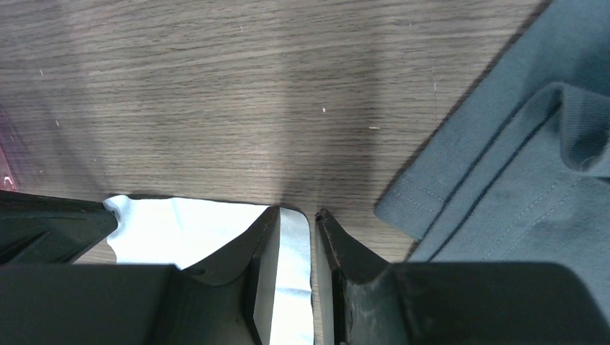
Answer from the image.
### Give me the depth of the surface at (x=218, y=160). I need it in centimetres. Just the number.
15.3

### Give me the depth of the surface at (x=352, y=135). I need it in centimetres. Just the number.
13.0

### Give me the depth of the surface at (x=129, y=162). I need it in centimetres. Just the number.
16.9

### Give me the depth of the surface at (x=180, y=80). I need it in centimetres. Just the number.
14.0

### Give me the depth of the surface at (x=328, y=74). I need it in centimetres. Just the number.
12.2

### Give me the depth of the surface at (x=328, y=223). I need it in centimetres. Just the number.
12.0

